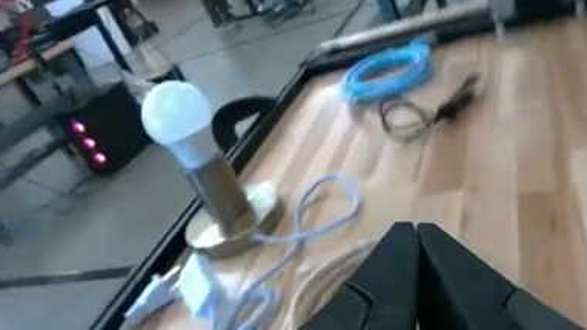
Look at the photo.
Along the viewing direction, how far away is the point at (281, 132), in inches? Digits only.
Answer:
27.0
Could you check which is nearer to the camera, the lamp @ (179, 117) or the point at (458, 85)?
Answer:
lamp @ (179, 117)
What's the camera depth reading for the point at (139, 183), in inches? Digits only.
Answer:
131.6
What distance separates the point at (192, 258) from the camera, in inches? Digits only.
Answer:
16.5
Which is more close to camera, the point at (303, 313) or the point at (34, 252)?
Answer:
point at (303, 313)
